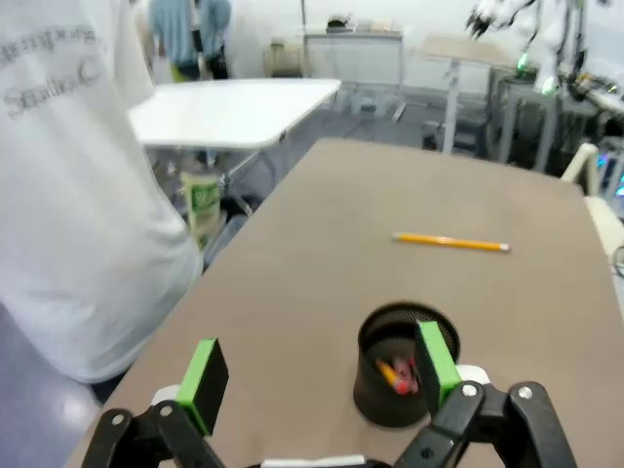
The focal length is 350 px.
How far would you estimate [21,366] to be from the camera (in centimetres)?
134.3

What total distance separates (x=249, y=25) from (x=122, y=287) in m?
4.602

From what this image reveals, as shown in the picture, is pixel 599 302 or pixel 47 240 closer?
pixel 47 240

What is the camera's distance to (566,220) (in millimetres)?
519

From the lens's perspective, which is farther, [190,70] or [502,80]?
[190,70]

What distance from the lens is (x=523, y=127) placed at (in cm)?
235.6

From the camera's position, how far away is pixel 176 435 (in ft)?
0.280

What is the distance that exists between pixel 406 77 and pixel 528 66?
1.819 meters

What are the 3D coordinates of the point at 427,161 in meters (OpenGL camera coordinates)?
(0.234, 0.166, -0.687)

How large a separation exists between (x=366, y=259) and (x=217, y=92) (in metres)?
1.066

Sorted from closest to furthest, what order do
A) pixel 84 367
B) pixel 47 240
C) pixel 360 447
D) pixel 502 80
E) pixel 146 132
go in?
pixel 360 447 → pixel 47 240 → pixel 84 367 → pixel 146 132 → pixel 502 80

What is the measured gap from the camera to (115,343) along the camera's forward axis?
0.472m

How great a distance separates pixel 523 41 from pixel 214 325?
3202mm

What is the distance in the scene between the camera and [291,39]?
155.57 inches

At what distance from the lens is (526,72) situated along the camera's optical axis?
6.667 ft

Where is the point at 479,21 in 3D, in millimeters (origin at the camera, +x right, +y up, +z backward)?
(1071, 1423, -1795)

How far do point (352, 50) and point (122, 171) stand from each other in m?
3.954

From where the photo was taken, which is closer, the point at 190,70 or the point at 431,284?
the point at 431,284

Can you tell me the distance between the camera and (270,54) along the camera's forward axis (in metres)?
3.926

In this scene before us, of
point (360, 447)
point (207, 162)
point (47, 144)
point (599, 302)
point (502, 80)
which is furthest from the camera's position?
point (207, 162)

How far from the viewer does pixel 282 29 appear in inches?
153.22

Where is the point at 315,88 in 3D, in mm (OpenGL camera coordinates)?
(7, 540, -1160)

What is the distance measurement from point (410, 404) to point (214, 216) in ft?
5.629
